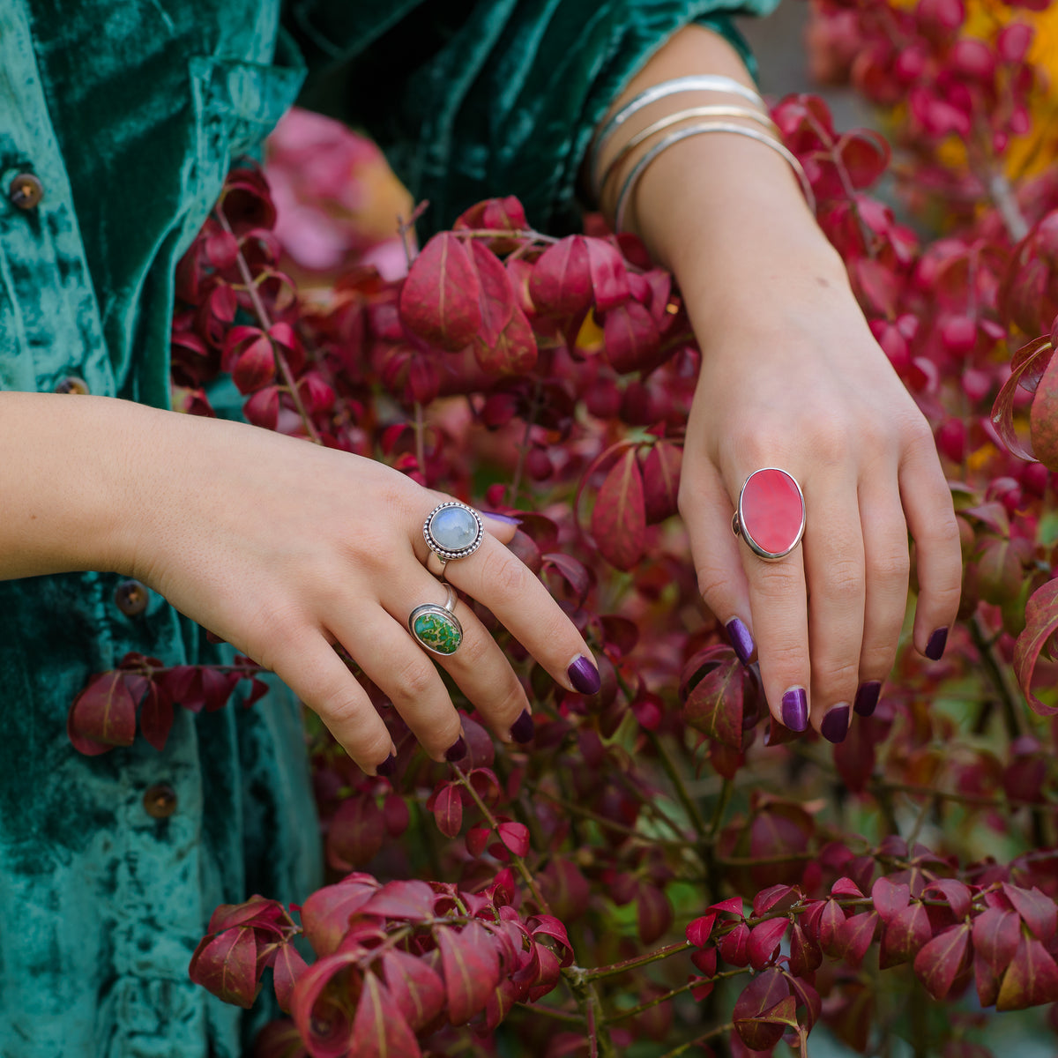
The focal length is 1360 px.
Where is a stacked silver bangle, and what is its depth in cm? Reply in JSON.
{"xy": [686, 133], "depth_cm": 48.9}
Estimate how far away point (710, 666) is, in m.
0.422
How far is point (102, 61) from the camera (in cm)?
45.5
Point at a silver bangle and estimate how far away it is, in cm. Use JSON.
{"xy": [696, 132], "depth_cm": 48.8}
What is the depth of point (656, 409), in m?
0.508
